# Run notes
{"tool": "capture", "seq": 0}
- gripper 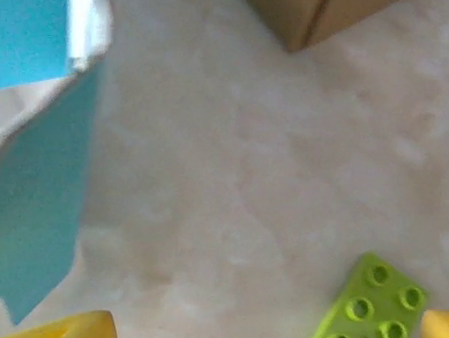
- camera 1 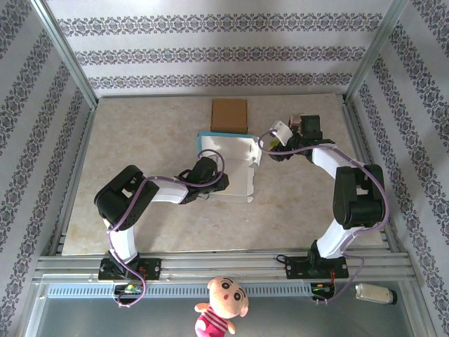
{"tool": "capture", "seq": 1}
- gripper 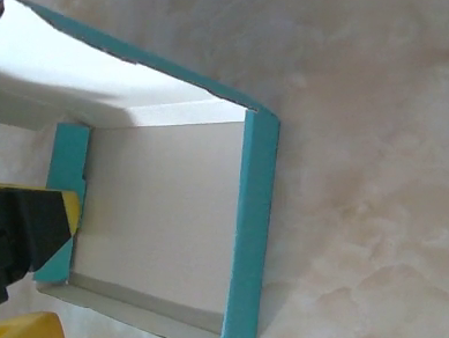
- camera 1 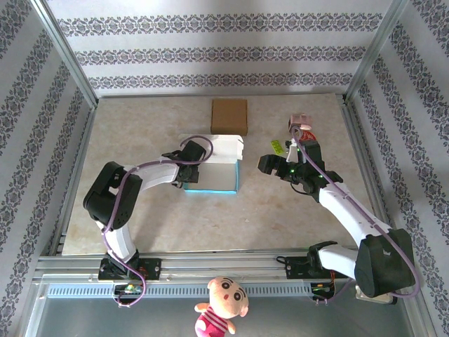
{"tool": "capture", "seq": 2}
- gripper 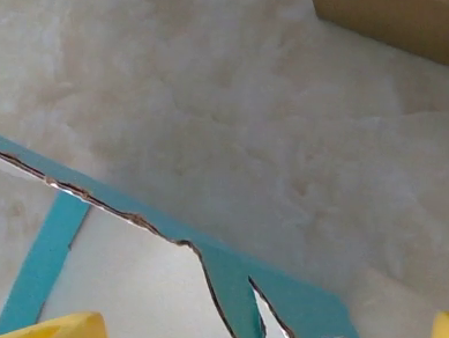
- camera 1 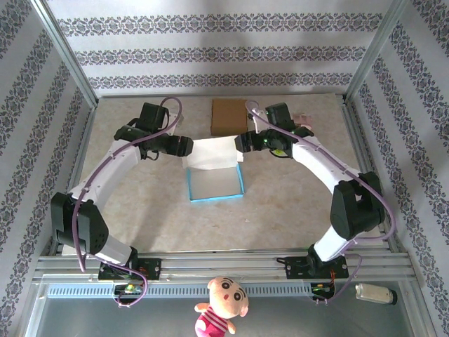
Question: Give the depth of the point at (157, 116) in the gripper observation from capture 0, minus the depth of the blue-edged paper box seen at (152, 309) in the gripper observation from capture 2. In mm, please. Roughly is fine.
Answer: -84

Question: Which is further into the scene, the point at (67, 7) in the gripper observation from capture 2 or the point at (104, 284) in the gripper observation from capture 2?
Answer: point at (67, 7) in the gripper observation from capture 2

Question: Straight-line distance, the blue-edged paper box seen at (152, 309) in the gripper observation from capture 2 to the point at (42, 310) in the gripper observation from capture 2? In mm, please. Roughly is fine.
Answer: 90

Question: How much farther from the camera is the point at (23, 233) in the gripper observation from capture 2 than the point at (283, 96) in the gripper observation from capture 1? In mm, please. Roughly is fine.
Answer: 90

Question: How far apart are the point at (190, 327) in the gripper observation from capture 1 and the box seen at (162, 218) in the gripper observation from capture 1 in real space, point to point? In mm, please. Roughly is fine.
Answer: 76

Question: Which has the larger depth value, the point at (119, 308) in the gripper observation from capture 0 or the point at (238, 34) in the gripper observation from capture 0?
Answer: point at (238, 34) in the gripper observation from capture 0

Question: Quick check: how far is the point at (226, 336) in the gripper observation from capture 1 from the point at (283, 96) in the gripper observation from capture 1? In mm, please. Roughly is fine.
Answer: 136

